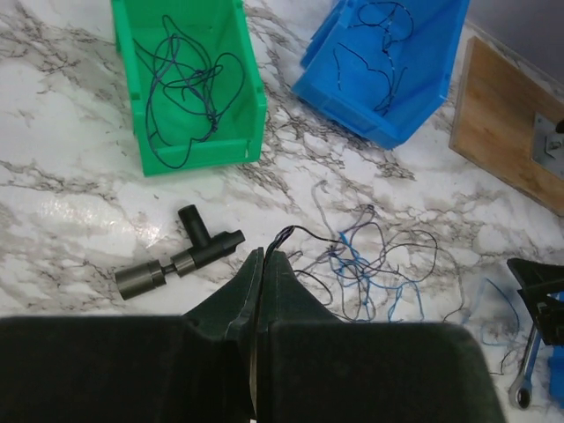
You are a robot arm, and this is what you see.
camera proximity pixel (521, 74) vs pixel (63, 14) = pixel (63, 14)
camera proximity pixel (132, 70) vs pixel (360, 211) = pixel (132, 70)
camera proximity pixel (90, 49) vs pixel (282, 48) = pixel (90, 49)
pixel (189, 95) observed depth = 380 millimetres
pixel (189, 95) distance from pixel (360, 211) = 254 millimetres
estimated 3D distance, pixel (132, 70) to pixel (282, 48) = 222 millimetres
